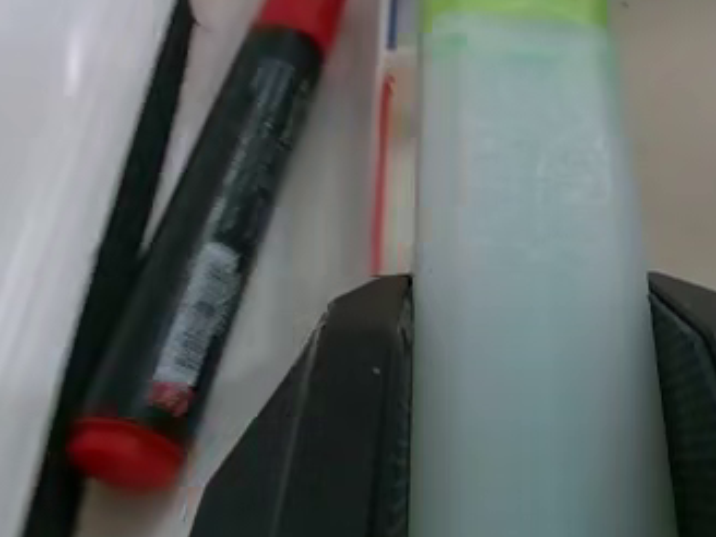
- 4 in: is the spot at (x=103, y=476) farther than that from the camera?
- yes
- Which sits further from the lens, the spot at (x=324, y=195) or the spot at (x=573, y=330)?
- The more distant is the spot at (x=324, y=195).
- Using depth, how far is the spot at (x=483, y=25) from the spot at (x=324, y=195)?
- Approximately 3.0 in.
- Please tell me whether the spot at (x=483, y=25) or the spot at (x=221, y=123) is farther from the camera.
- It would be the spot at (x=221, y=123).
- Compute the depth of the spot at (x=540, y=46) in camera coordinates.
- Estimated at 4.1 in.
